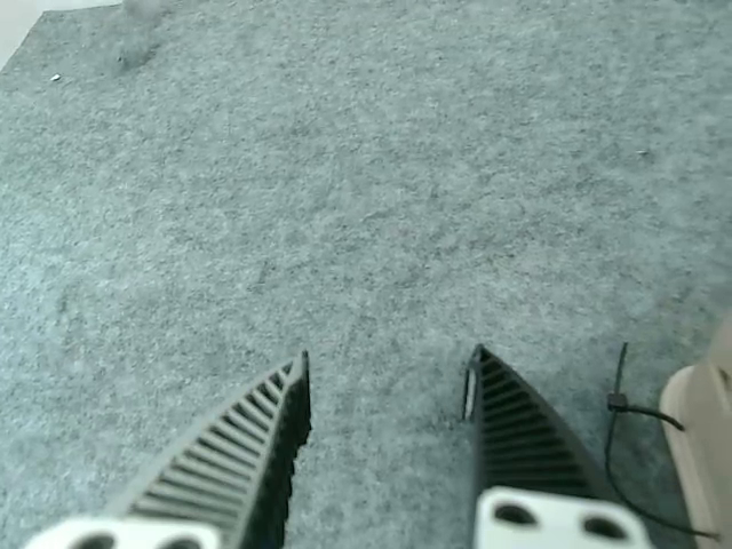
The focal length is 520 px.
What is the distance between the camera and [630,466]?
0.171 m

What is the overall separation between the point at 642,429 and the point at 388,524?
92 millimetres

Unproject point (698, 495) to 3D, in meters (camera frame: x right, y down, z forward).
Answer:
(0.102, 0.067, 0.157)

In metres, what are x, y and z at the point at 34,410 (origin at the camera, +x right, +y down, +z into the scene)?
(-0.148, 0.061, 0.233)

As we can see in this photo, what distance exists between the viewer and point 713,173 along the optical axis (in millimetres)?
225

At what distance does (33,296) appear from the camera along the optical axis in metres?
0.272

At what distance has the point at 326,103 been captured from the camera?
306 millimetres

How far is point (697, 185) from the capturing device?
0.733ft

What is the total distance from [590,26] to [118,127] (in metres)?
0.296

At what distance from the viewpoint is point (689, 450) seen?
0.536 ft

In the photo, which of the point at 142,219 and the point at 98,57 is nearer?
the point at 142,219

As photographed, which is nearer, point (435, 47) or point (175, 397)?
point (175, 397)

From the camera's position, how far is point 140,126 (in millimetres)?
334

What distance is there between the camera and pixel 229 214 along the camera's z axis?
0.896 ft

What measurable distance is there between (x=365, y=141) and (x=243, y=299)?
10.9cm

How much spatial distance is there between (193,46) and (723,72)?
12.99 inches

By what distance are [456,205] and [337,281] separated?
67mm

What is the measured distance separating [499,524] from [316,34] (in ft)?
1.117

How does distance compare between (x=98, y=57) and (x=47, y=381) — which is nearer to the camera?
(x=47, y=381)

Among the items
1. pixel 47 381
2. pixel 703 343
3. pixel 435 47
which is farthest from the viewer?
pixel 435 47

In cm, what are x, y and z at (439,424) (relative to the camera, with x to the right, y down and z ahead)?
(2.8, 5.6, 19.1)

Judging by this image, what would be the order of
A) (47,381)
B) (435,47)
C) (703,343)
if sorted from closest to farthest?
(703,343) → (47,381) → (435,47)

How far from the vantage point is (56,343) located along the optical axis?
251mm
